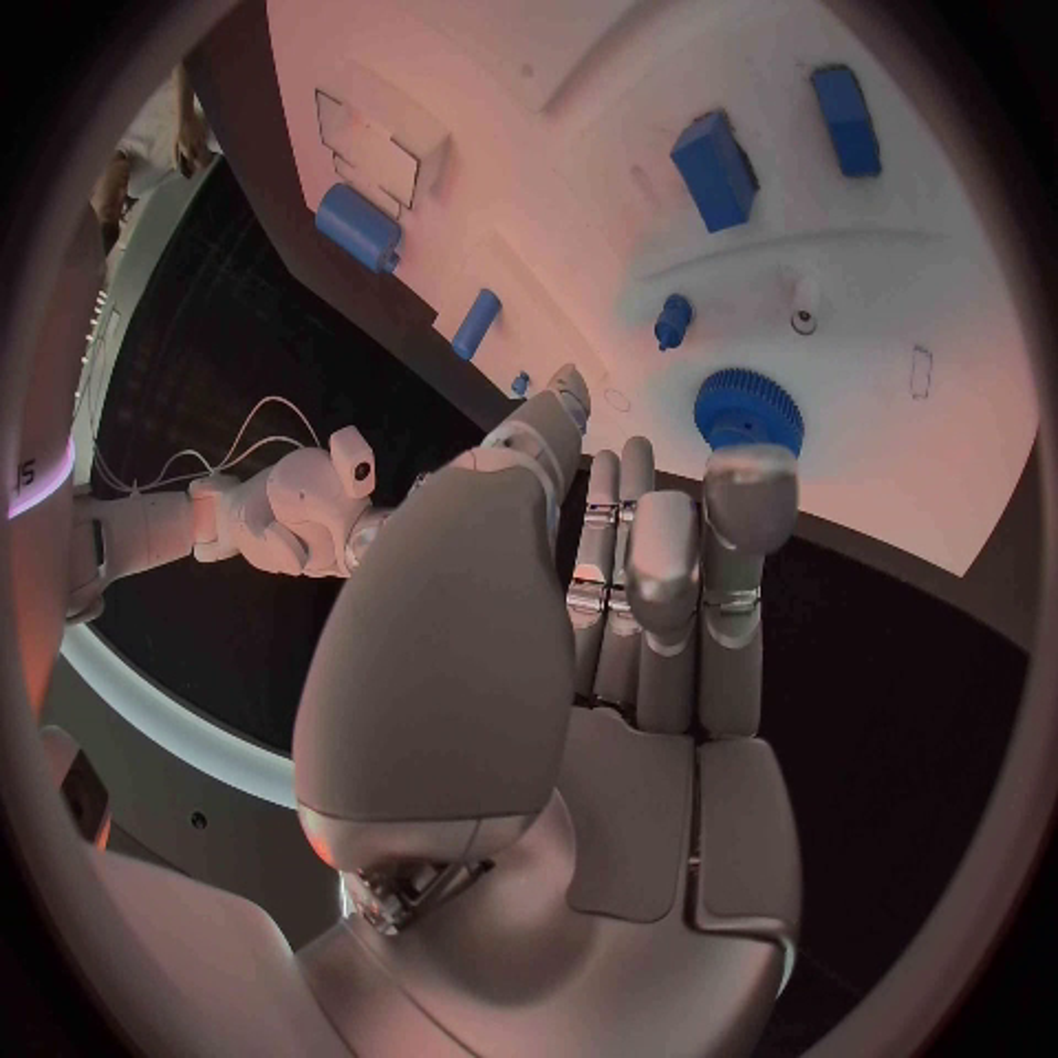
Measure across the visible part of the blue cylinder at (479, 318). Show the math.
Physical span ≈ 4.0 cm
Edges: (459, 354), (494, 293)
Apparent span = √((494 - 459)² + (354 - 293)²) = 70 px
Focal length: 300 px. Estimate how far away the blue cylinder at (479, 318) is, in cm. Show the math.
Distance from the camera = focal length × physical span / apparent span = 300 × 4.0 / 70 = 17.1 cm
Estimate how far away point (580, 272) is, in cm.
13.1
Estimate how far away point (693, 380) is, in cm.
15.0
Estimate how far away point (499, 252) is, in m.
0.142
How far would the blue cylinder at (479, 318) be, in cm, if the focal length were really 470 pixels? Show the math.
Distance from the camera = focal length × physical span / apparent span = 470 × 4.0 / 70 = 26.9 cm
